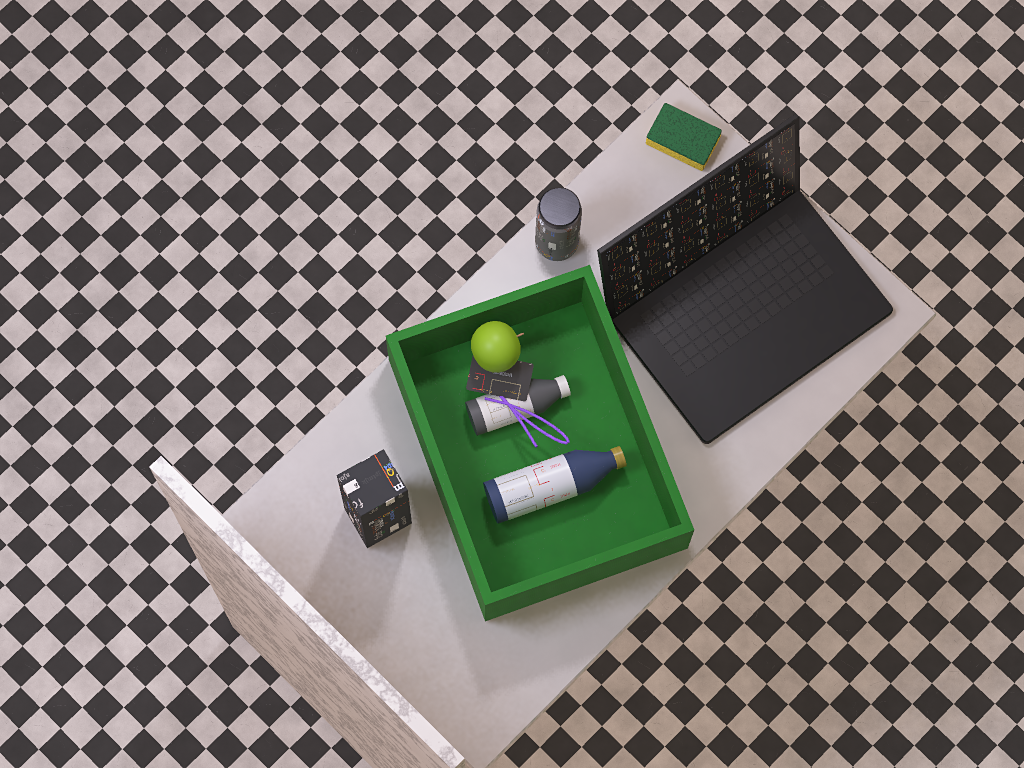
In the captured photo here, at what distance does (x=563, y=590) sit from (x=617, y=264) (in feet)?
1.490

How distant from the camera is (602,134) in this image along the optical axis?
4.496 metres

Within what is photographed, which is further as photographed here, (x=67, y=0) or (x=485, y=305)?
(x=67, y=0)

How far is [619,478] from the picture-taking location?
11.884 feet

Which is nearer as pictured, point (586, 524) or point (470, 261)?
point (586, 524)

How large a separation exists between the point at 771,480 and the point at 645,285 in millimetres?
327

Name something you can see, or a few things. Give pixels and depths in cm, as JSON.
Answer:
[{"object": "card", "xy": [501, 381], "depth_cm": 359.9}, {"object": "bottle", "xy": [503, 415], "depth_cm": 359.9}]

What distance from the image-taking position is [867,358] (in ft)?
12.062

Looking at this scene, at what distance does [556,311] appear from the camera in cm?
368.8

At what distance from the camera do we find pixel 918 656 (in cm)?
425.3

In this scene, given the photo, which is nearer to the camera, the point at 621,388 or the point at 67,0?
the point at 621,388

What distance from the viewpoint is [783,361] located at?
12.013 ft

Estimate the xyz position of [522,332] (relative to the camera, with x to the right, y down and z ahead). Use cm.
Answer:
(1.5, -7.3, 367.9)

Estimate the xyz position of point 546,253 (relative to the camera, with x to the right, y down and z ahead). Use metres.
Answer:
(0.049, -0.186, 3.685)

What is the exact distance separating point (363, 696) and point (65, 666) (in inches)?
42.63

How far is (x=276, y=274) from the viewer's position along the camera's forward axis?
14.505ft

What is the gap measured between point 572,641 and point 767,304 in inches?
22.01

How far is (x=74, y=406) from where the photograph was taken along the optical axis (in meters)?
4.354
